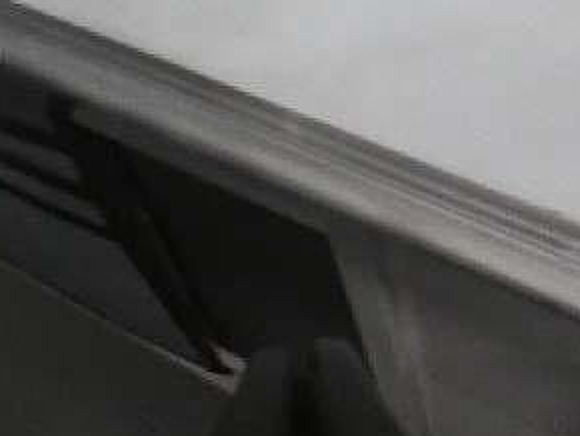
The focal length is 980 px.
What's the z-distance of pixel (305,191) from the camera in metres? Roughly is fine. 0.24
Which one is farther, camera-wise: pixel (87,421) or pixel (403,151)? pixel (87,421)
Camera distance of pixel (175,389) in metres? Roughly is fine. 1.25
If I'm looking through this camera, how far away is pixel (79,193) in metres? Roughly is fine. 0.50
